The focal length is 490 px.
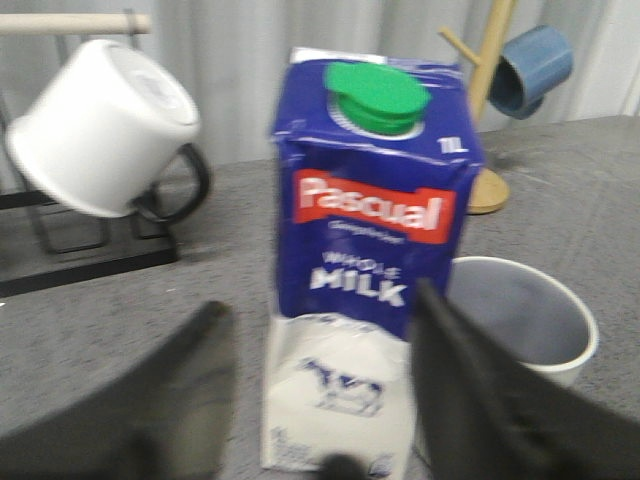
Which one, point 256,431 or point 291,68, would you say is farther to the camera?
point 256,431

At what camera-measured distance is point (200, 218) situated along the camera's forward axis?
1.502ft

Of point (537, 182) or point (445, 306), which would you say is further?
point (537, 182)

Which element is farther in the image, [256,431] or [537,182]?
[537,182]

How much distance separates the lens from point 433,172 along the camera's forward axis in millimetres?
162

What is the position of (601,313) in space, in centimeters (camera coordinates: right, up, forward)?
(23.6, -7.9, 41.8)

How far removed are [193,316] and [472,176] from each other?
10.4 cm

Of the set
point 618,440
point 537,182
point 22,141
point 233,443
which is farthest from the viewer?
point 537,182

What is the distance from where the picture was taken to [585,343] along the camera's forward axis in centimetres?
24.7

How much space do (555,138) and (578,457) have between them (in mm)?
806

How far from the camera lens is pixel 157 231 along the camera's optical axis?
0.415 metres

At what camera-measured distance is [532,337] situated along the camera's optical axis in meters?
0.278

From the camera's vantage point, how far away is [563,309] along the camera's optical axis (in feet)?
0.869

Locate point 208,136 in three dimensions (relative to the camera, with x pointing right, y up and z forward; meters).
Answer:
(-0.124, 0.092, 0.545)

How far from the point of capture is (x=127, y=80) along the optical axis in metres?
0.299

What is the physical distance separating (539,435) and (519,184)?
1.960ft

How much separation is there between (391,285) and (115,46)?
0.789ft

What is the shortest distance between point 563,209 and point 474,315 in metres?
0.359

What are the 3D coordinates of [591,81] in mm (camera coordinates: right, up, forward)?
(433, 221, 797)

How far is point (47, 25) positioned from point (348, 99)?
0.245 m

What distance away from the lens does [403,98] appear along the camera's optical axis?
172mm

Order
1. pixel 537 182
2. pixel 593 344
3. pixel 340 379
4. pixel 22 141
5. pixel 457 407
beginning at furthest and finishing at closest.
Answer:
pixel 537 182 > pixel 22 141 > pixel 593 344 > pixel 340 379 > pixel 457 407

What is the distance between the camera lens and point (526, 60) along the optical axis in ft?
1.619
